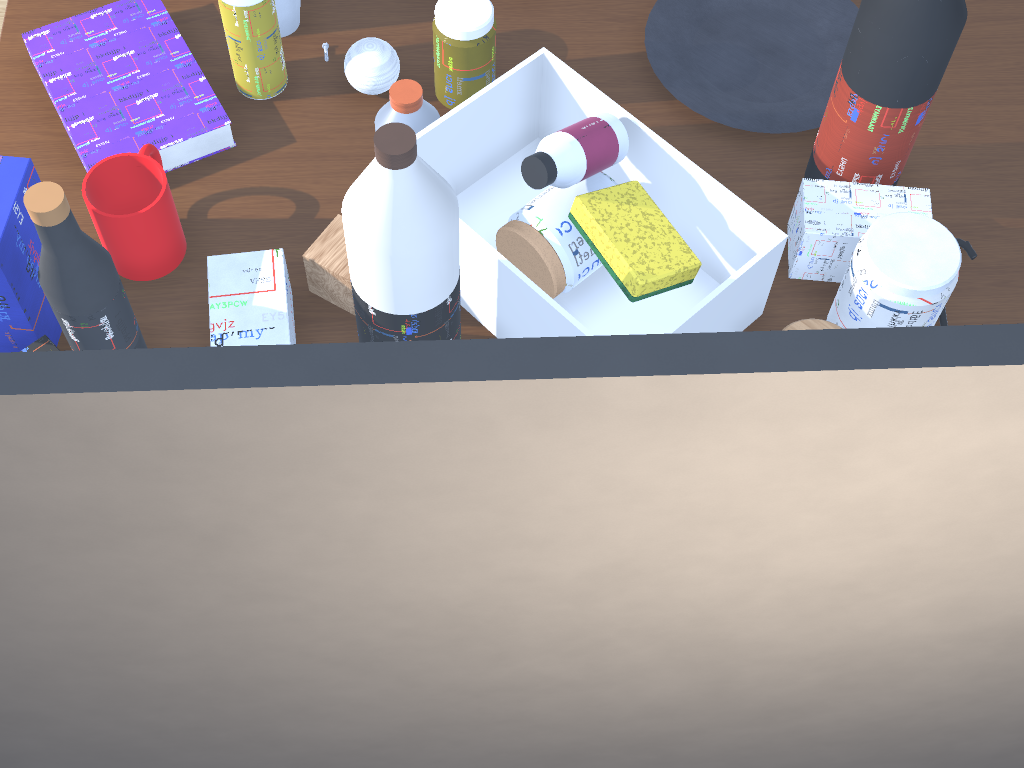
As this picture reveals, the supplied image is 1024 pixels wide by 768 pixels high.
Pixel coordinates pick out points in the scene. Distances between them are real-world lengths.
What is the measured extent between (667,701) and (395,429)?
431 millimetres

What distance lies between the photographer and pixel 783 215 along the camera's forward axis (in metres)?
1.29

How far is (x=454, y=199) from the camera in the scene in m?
0.99

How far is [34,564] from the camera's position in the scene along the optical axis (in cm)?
66.0

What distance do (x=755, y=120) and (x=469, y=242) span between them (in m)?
0.38

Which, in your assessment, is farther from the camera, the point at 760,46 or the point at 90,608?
the point at 760,46

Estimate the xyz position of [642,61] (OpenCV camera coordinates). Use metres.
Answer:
(0.138, -0.341, 1.395)

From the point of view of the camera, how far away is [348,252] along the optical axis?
3.315 ft

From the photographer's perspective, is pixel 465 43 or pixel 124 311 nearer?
pixel 124 311

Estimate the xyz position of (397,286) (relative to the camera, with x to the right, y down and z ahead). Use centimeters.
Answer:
(-8.7, -7.4, 100.3)

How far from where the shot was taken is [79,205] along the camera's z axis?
127.9cm

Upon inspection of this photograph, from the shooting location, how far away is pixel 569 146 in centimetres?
113.8

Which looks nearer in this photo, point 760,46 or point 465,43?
point 465,43

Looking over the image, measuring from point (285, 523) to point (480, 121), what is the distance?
0.68 m

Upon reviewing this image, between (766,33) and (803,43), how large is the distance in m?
0.04

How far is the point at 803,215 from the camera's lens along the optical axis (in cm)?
120.7

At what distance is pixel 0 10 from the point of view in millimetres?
2369
